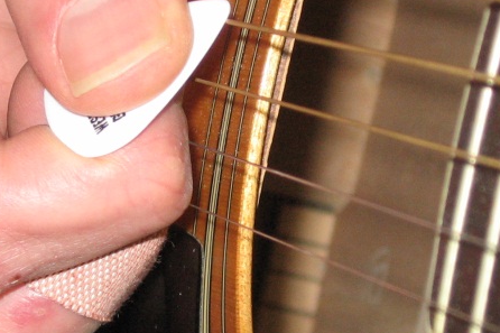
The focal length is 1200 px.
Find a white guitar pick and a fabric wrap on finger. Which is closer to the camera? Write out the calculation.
White guitar pick: pixel (144, 114), depth ≈ 16.3 cm
Fabric wrap on finger: pixel (102, 279), depth ≈ 19.1 cm
Comparison: 16.3 < 19.1
Closer to the camera: white guitar pick
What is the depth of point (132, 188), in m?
0.166
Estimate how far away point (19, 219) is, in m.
0.166
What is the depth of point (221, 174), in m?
0.201
